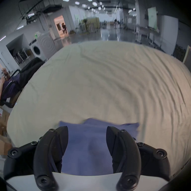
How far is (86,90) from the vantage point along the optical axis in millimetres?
286

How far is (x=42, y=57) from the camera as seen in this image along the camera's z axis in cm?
154.7

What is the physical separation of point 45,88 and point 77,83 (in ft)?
0.64

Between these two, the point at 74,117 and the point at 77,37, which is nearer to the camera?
the point at 74,117

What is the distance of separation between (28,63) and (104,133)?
1.18 meters

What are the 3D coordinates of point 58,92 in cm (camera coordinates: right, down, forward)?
(-17.3, -1.6, 29.8)

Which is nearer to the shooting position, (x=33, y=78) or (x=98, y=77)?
(x=98, y=77)

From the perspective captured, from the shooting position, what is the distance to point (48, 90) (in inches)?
12.21

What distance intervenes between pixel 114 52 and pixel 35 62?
101.6 cm

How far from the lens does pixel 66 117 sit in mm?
231

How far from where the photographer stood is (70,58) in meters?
0.47

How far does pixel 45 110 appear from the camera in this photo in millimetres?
248

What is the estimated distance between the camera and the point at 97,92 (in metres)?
0.28

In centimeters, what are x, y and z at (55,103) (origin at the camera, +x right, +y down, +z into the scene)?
(-16.7, 3.3, 26.6)

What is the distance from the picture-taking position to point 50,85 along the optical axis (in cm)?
33.3

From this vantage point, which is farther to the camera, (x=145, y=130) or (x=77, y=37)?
(x=77, y=37)

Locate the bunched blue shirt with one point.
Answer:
(88, 145)

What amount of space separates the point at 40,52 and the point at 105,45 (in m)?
2.02
